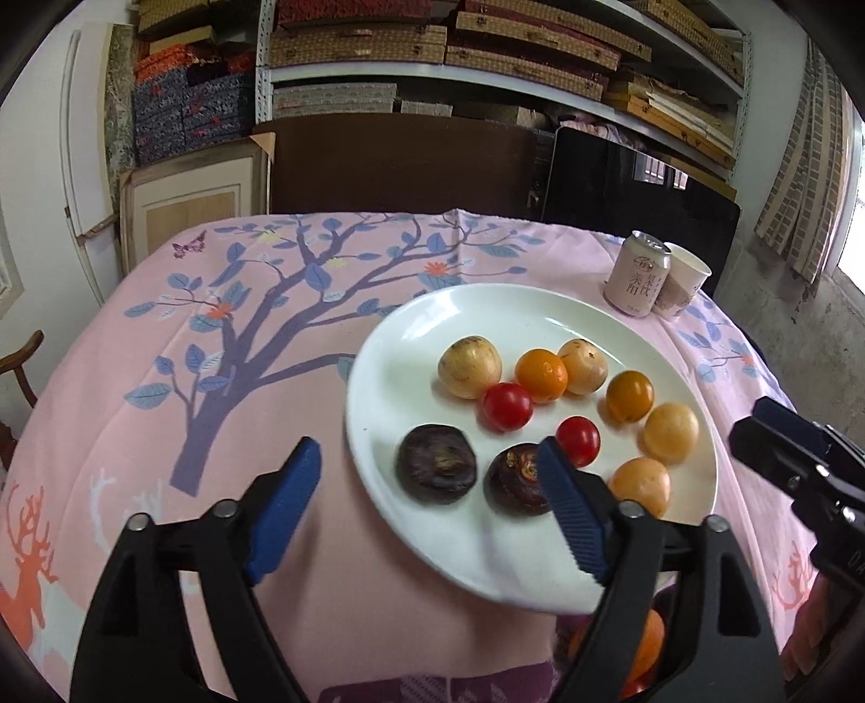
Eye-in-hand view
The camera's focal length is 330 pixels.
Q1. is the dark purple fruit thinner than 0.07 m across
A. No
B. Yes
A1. B. Yes

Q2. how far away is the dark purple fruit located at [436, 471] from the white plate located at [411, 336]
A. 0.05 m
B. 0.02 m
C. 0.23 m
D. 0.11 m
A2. D. 0.11 m

